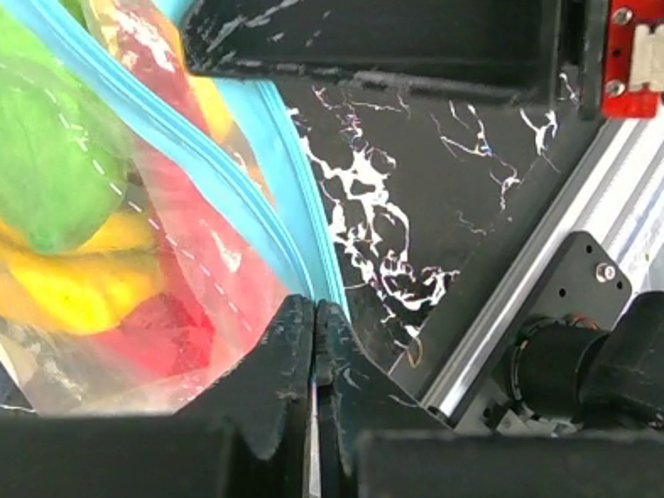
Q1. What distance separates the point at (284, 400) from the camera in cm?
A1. 8.6 cm.

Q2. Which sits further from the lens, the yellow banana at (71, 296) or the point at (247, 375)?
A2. The yellow banana at (71, 296).

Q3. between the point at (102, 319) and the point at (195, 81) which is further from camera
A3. The point at (102, 319).

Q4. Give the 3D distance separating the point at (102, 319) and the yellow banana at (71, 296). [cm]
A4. 1.2 cm.

